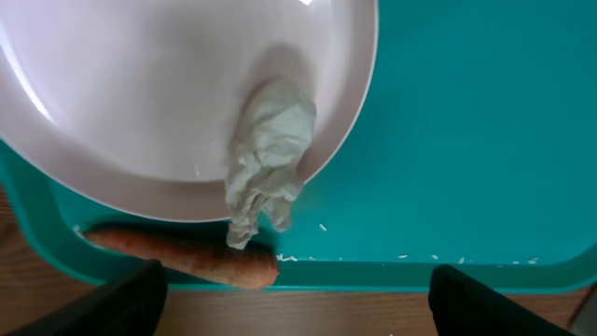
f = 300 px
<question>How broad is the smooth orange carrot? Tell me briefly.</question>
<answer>A gripper closing on the smooth orange carrot needs an opening of about 1.9 cm.</answer>
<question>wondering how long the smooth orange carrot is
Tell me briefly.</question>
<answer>The length of the smooth orange carrot is about 12.1 cm.</answer>
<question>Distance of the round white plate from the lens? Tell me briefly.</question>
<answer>The round white plate sits 15.2 cm from the camera.</answer>
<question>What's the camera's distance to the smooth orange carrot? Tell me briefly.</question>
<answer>In camera coordinates, the smooth orange carrot has a depth of 19.2 cm.</answer>
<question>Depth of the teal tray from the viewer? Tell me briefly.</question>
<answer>In this image, the depth of the teal tray is roughly 19.9 cm.</answer>
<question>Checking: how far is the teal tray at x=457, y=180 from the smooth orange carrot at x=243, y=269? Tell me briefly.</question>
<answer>Straight-line distance, the teal tray at x=457, y=180 to the smooth orange carrot at x=243, y=269: 15.0 cm.</answer>
